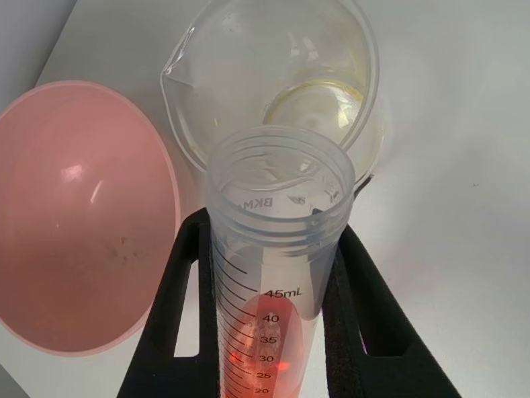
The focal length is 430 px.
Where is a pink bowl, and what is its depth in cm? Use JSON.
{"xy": [72, 214], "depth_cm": 30.3}
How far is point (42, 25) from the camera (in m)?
0.312
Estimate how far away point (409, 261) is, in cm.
24.3
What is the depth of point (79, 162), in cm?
29.1
